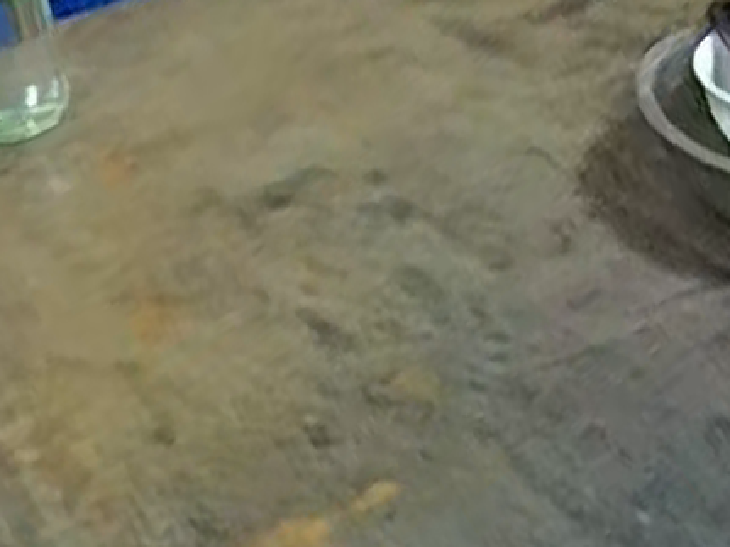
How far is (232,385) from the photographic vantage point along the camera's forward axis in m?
0.612

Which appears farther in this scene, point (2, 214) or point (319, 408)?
point (2, 214)

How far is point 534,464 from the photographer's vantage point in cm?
56.3

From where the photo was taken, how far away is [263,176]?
2.480ft

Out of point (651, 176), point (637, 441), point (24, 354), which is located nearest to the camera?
point (637, 441)

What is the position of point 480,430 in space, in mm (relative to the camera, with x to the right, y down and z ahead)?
(49, 67, 580)

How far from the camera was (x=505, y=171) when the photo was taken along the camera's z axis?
29.47 inches

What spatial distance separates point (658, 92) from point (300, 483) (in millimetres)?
293

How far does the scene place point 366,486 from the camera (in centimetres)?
55.8

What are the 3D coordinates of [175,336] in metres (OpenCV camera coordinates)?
(-0.091, 0.030, 0.644)

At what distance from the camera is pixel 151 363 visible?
62.9cm

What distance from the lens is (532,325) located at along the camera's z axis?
64.2 centimetres

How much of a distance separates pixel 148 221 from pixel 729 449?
330mm

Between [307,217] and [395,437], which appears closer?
[395,437]

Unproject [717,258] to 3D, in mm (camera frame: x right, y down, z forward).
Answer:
(173, -7, 677)

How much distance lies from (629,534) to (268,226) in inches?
10.85

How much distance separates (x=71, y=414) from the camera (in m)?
0.596

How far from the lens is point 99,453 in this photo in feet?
1.899

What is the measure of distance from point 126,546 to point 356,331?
16.2 cm

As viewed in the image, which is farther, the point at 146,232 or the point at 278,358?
the point at 146,232

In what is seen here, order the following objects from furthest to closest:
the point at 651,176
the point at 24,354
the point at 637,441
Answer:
the point at 651,176
the point at 24,354
the point at 637,441

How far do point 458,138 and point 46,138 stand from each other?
0.244m

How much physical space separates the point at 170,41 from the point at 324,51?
10.9 cm
